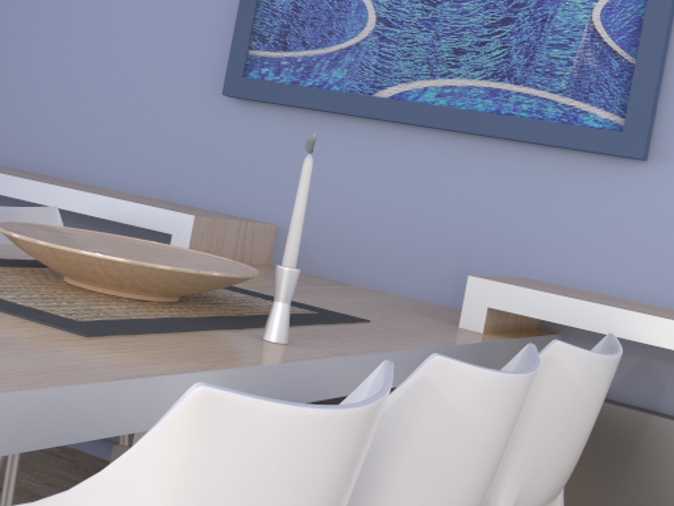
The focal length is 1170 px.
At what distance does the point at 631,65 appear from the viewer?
298 centimetres

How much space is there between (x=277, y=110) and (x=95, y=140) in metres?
0.68

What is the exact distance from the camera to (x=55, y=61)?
12.7 ft

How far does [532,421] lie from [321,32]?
1.58 meters

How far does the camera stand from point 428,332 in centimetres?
251

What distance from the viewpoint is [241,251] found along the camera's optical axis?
3.32 meters

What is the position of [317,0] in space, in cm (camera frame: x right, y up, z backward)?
(-5, 73, -336)

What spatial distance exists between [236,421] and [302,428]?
8 cm

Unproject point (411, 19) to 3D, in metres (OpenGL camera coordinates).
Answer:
(0.21, 0.65, -3.24)

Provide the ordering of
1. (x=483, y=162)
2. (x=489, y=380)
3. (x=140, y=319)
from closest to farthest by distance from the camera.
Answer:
(x=489, y=380) → (x=140, y=319) → (x=483, y=162)

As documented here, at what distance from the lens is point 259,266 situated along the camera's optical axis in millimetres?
3357

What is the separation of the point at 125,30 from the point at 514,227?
1.45 meters

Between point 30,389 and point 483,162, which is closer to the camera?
point 30,389

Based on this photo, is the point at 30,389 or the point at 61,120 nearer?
the point at 30,389

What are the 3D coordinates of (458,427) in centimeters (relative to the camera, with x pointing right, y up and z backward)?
(17, -24, -164)

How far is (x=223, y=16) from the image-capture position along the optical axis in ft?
11.8

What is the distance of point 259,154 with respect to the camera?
351 cm

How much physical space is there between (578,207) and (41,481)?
5.52 feet

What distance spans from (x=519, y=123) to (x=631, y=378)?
0.71 m

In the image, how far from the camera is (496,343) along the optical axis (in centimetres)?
262

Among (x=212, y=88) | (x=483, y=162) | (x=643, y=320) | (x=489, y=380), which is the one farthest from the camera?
(x=212, y=88)

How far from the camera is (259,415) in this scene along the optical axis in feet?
3.56
